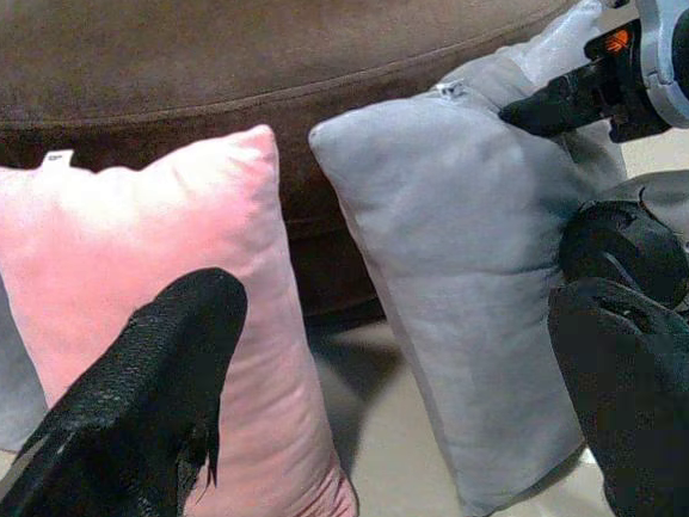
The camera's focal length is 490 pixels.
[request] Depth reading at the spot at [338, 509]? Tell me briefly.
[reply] Looks like 47.6 cm.
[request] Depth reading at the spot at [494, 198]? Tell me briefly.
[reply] Looks like 32.5 cm.
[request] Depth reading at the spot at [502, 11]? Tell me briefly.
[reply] Looks like 40.3 cm.
